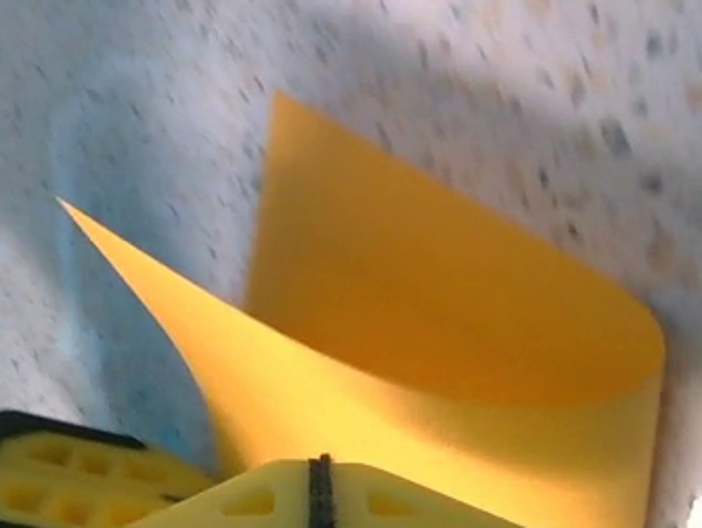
(1) The spot at pixel (319,388) nearer to the lens than the spot at pixel (537,325)? Write 1 for yes and 0 for no.
Solution: 0
(2) How much is the distance from the sheet at (434,296) to the spot at pixel (447,95) in mm?
Solution: 33 millimetres
(3) Is the spot at pixel (133,342) farther from the camera than the sheet at (434,296), or is it the other way around?
Solution: The spot at pixel (133,342)
